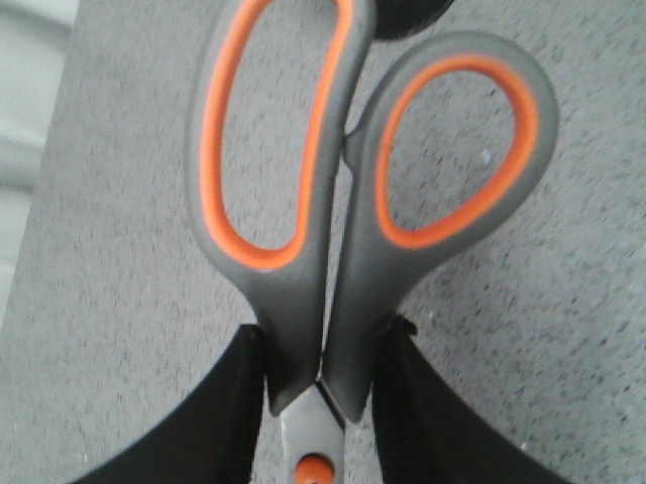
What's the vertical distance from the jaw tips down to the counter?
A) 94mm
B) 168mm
B
